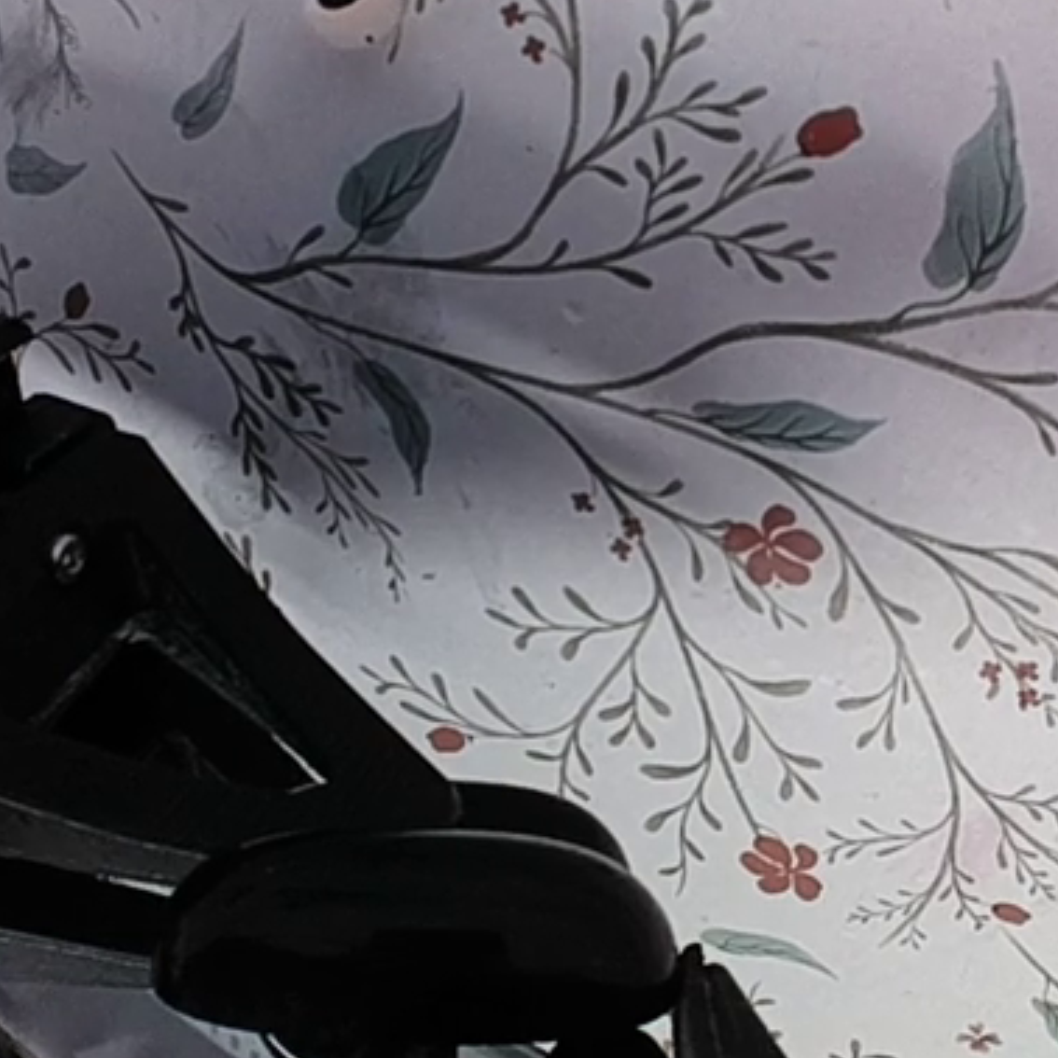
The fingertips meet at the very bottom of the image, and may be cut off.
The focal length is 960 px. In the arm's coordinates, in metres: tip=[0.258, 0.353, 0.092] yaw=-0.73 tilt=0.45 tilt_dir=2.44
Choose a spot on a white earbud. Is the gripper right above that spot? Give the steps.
White earbud: at (356, 4)
Going straight down, the gripper lands at: (561, 1006)
Offset right in the picture ~ -0.061 m
Offset up in the picture ~ 0.103 m
Picture right, in the arm's axes = (cos(yaw), sin(yaw)) = (cos(-0.73), sin(-0.73)) = (0.745, -0.667)
Picture up, in the arm's axes = (-sin(yaw), cos(yaw)) = (0.667, 0.745)
Move = offset right * picture right + offset up * picture up = -0.061 * (0.745, -0.667) + 0.103 * (0.667, 0.745) = (0.023, 0.117) m
Goal = tip + move = (0.258, 0.353) + (0.023, 0.117) = (0.281, 0.470) m
Length of the move = sqrt(0.023**2 + 0.117**2) = 0.119 m
Lined up (within 0.02 m)? 0.119 >= 0.02, so no
